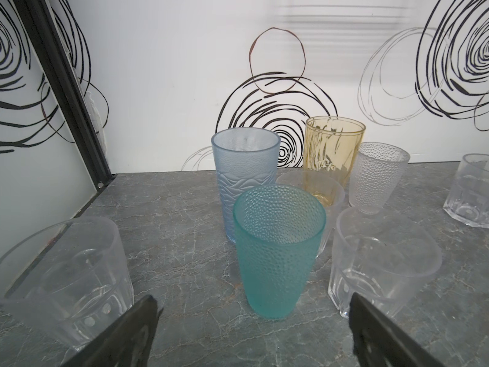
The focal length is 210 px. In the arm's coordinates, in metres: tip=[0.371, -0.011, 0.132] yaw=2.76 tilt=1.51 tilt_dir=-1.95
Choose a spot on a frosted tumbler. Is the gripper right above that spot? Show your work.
Frosted tumbler: pixel (274, 264)
Spot straight below the gripper: below the picture
Gap right in the picture: about 0.019 m
Gap up in the picture: about 0.053 m
Picture right, in the arm's axes = (cos(yaw), sin(yaw)) = (cos(2.76), sin(2.76)) = (-0.928, 0.372)
Picture up, in the arm's axes = (-sin(yaw), cos(yaw)) = (-0.372, -0.928)
Move = gap right * picture right + gap up * picture up = 0.019 * (-0.928, 0.372) + 0.053 * (-0.372, -0.928) = (-0.037, -0.042) m
Goal = tip + move = (0.371, -0.011) + (-0.037, -0.042) = (0.334, -0.053) m
Length of the move = sqrt((-0.037)^2 + (-0.042)^2) = 0.056 m
Lined up (within 0.02 m)? 0.056 >= 0.02, so no
